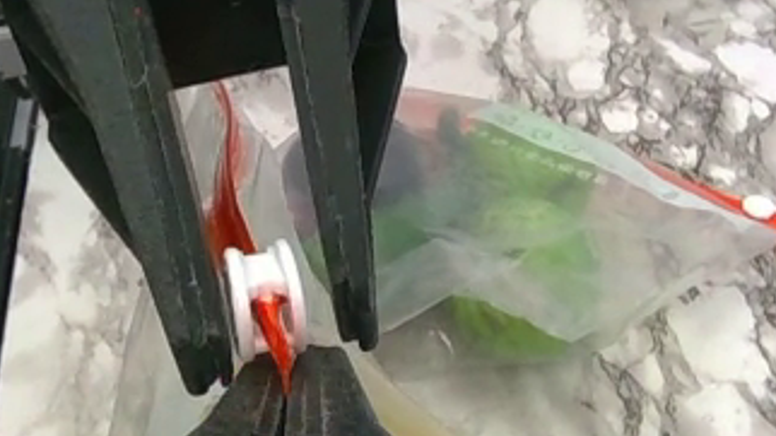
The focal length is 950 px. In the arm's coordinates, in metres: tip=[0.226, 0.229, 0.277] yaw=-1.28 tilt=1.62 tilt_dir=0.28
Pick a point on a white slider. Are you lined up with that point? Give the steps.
White slider: at (256, 275)
Spot straight below the gripper: (296, 359)
Error right in the picture: about -0.004 m
Error up in the picture: about 0.004 m
Picture right, in the arm's axes = (cos(yaw), sin(yaw)) = (cos(-1.28), sin(-1.28)) = (0.287, -0.958)
Picture up, in the arm's axes = (-sin(yaw), cos(yaw)) = (0.958, 0.287)
Move = error right * picture right + error up * picture up = -0.004 * (0.287, -0.958) + 0.004 * (0.958, 0.287) = (0.003, 0.005) m
Goal = tip + move = (0.226, 0.229) + (0.003, 0.005) = (0.229, 0.234) m
Distance to move = sqrt(0.003^2 + 0.005^2) = 0.006 m
Lined up (within 0.02 m)? 0.006 < 0.02, so yes
